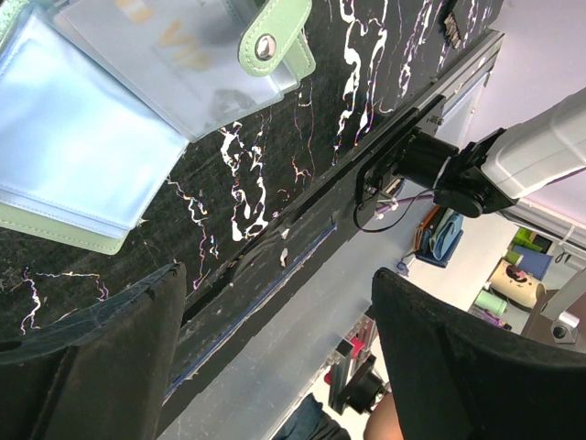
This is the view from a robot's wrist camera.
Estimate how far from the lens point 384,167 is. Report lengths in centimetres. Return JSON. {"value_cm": 49.2}
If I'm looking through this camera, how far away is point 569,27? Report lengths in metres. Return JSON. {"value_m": 0.561}
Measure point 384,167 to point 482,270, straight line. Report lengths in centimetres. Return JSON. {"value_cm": 245.2}
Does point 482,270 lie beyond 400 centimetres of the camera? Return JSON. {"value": false}
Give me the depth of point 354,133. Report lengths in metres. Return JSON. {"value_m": 0.397}
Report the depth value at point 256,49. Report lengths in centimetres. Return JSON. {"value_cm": 14.7}
